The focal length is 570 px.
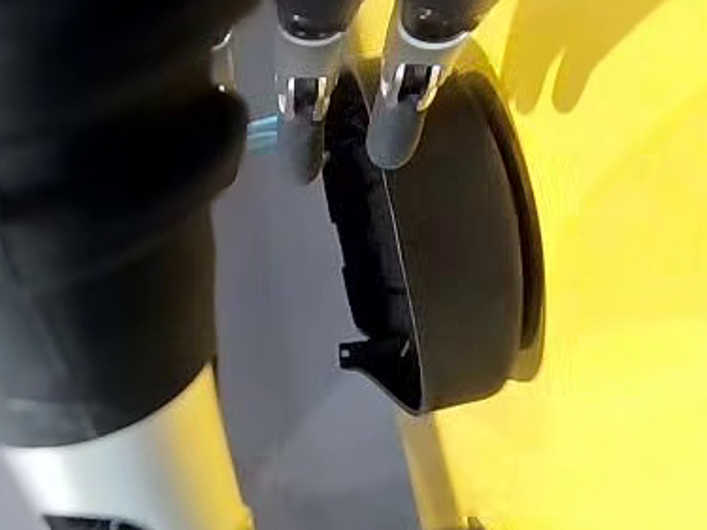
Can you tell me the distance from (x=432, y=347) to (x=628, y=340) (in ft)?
0.249

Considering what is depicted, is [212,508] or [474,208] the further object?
[474,208]

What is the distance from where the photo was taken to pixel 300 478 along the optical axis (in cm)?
87.4

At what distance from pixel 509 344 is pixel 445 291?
4.4 cm

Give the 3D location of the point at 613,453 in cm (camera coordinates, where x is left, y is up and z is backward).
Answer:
(-10.5, -7.8, -25.4)

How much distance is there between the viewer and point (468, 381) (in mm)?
281

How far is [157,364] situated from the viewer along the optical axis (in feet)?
0.245

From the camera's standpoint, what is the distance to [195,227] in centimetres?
6.7

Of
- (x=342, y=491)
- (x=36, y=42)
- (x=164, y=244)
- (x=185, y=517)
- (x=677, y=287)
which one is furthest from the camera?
(x=342, y=491)

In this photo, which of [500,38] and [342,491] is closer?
[500,38]

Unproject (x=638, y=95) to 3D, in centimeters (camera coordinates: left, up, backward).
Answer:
(-8.7, 5.3, -19.3)

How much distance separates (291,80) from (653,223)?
127mm

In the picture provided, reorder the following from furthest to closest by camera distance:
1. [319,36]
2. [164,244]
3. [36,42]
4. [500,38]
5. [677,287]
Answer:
1. [500,38]
2. [677,287]
3. [319,36]
4. [164,244]
5. [36,42]

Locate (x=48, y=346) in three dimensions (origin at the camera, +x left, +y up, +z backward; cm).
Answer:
(3.7, -1.0, -6.3)

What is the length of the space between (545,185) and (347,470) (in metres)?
0.715

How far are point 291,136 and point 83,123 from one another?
133 millimetres

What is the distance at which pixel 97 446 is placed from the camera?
7.9 cm

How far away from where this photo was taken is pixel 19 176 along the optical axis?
50 millimetres

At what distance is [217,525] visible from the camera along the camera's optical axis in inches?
4.03

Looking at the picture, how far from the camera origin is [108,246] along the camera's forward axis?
58 millimetres

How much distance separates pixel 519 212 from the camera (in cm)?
27.5

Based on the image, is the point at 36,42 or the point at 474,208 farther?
the point at 474,208

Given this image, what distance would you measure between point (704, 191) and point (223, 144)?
0.519ft
